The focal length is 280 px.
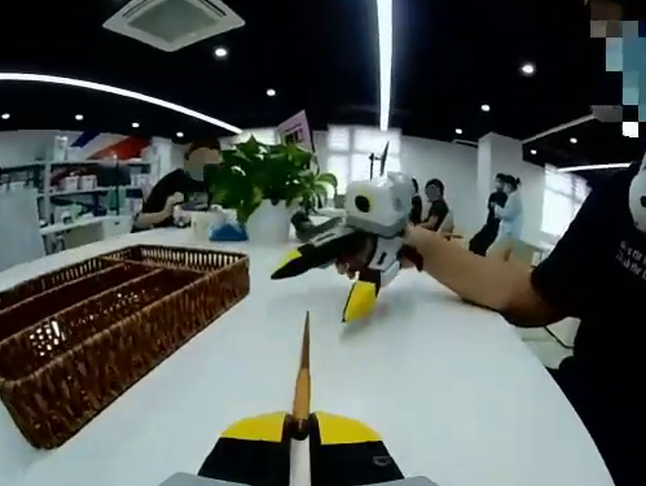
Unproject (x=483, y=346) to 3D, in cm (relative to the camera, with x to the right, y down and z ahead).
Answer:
(18.3, 10.8, 25.2)

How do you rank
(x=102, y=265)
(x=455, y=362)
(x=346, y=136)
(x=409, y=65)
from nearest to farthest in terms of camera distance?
(x=455, y=362) → (x=102, y=265) → (x=409, y=65) → (x=346, y=136)

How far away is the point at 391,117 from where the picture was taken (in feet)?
15.299

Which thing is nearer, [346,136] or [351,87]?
[351,87]

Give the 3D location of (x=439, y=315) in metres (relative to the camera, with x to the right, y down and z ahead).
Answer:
(0.159, 0.093, 0.336)

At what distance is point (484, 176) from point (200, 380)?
504.0cm

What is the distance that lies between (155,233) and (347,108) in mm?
4521

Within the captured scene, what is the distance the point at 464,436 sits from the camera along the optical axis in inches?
5.13

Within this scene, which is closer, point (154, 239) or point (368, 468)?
point (368, 468)

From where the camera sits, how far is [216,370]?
19.2 cm

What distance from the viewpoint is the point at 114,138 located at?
4.161 metres

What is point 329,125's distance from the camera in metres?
5.127

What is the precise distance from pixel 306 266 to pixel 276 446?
0.911 feet

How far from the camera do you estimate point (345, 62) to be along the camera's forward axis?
303.3cm

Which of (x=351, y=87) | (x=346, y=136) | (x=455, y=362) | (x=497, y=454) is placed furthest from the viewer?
(x=346, y=136)

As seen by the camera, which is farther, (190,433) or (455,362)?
(455,362)

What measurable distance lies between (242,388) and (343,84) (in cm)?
439.6

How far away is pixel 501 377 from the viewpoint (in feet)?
0.631

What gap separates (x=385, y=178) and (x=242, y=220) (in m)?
0.510

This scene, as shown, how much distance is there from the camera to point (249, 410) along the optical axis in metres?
0.152

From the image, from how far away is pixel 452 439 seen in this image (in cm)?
12.9

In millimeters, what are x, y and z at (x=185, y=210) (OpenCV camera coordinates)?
(-609, -161, 1115)

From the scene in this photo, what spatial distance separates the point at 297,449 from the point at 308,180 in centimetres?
70.4
